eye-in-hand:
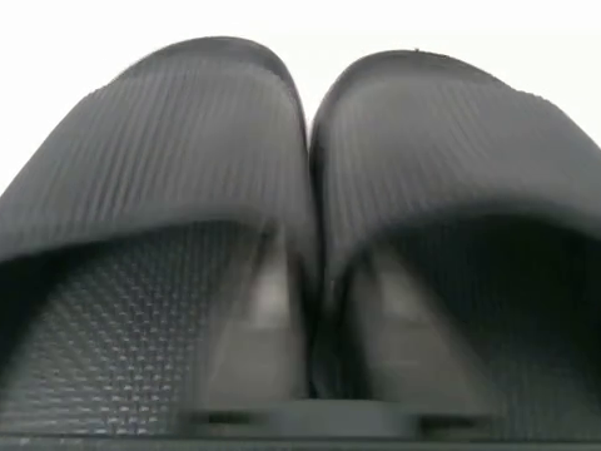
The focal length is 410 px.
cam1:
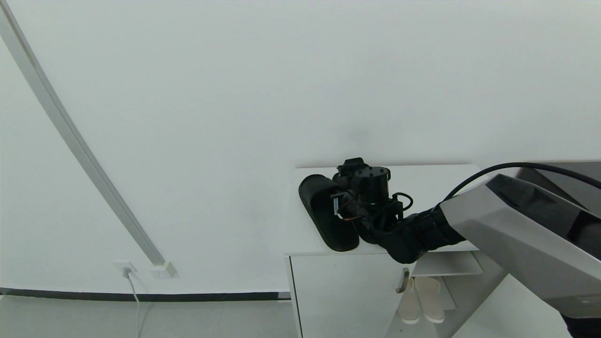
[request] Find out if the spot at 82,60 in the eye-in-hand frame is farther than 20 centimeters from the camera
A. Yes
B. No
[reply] A
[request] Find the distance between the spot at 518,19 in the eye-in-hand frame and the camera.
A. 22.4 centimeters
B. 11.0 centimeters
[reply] A
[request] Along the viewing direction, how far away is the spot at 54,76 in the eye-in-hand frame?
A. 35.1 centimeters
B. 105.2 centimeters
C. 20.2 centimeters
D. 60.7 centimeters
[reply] A
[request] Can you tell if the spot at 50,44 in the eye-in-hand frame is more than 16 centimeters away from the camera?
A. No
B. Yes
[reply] B
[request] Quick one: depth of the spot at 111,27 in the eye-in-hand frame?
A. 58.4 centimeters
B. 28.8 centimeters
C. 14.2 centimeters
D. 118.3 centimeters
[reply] B
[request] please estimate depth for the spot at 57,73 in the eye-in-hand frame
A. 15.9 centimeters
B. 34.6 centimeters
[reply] B
